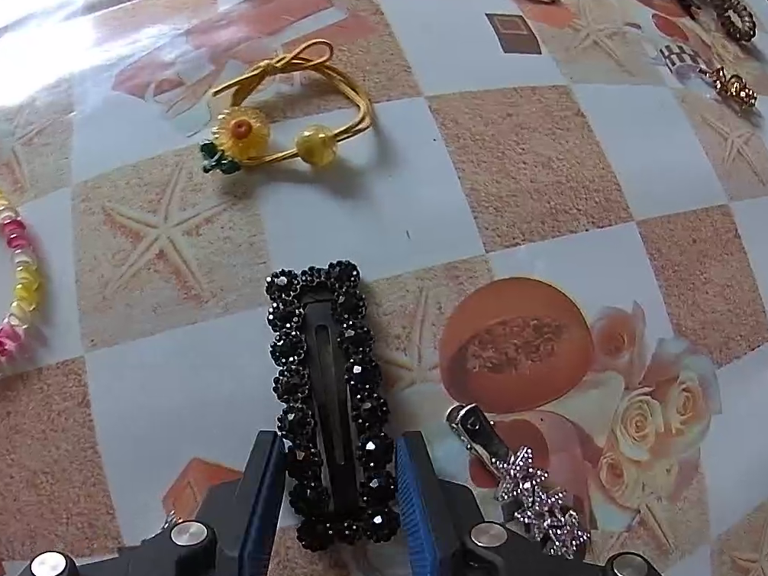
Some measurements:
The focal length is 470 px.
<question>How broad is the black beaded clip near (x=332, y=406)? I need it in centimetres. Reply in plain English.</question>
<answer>Width-wise, the black beaded clip near (x=332, y=406) comes in at 2.8 cm.</answer>
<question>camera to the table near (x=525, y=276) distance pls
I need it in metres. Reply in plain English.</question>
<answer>The distance between the lens and the table near (x=525, y=276) is 0.143 m.</answer>
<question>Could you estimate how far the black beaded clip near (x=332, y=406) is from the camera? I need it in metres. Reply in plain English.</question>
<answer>The camera sees the black beaded clip near (x=332, y=406) at a depth of 0.129 m.</answer>
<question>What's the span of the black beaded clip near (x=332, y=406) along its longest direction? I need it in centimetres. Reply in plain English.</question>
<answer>End to end, the black beaded clip near (x=332, y=406) spans about 7.9 cm.</answer>
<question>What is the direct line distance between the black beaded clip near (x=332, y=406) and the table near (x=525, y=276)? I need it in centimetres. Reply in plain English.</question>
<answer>A straight line from the black beaded clip near (x=332, y=406) to the table near (x=525, y=276) would be 7.4 cm long.</answer>
